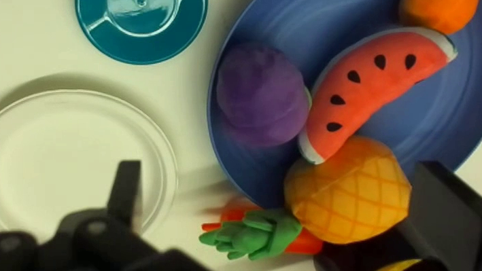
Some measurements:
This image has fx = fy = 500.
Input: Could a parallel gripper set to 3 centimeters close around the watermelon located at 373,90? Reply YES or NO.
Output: NO
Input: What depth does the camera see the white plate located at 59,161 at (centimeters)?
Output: 43.7 centimeters
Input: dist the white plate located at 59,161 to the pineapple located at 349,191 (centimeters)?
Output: 24.6 centimeters
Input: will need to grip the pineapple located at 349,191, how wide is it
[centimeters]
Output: 9.5 centimeters
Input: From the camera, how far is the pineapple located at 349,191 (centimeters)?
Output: 40.1 centimeters
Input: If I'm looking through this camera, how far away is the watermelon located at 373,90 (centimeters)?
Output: 38.3 centimeters
